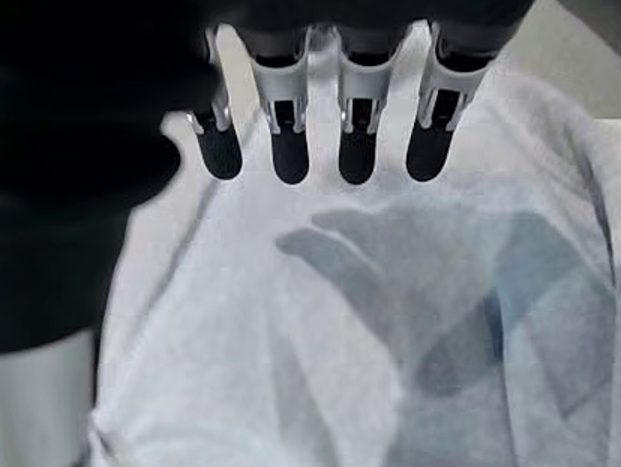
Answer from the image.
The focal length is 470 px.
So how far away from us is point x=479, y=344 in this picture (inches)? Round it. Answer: Roughly 7 in.
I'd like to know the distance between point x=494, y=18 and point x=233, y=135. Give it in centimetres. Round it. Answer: Roughly 10 cm.
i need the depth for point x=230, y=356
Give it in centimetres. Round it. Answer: Roughly 20 cm.
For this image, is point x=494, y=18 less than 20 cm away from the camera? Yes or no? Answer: Yes.
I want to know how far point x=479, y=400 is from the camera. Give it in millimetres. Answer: Roughly 169 mm.
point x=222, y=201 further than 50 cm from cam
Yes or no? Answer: No.
